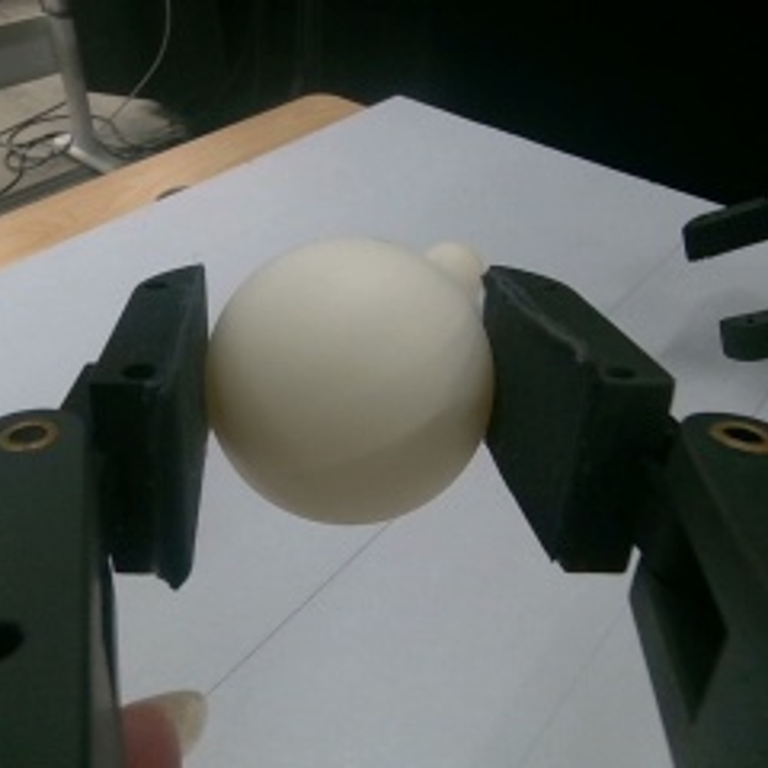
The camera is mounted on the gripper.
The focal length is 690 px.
Operator: Any idea how wide the cream-white ball is, in centimeters? Answer in JSON.
Robot: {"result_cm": 4.3}
Operator: How far back from the lens is the cream-white ball, in centimeters? Answer in JSON.
Robot: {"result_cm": 9.9}
